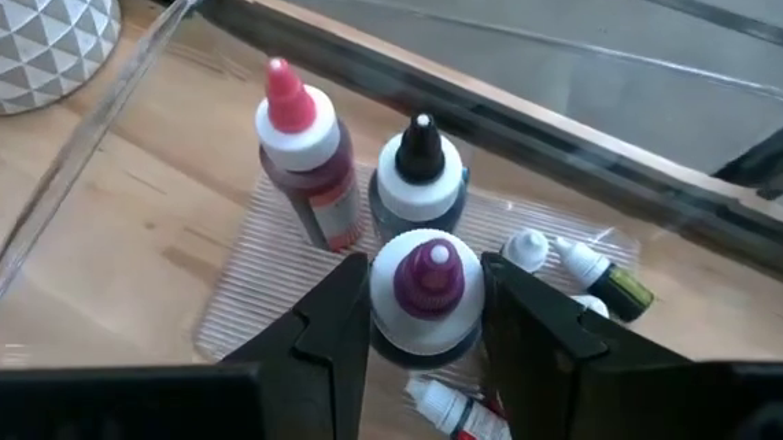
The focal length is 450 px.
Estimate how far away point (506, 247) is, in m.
0.198
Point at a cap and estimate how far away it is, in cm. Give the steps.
Position in the image: (428, 277)
Edges: (394, 278), (462, 278)
Apparent size = 462 - 394 = 68 px
Physical size: about 1.4 cm
Distance = focal length * physical size / apparent size = 450 * 1.4 / 68 = 9.3 cm
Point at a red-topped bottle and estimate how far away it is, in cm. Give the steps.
Position in the image: (306, 156)
Edges: (268, 176), (348, 131)
Apparent size = sqrt((348 - 268)^2 + (176 - 131)^2) = 92 px
Physical size: about 3.3 cm
Distance = focal length * physical size / apparent size = 450 * 3.3 / 92 = 16.1 cm
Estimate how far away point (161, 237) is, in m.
0.238
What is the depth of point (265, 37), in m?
0.290
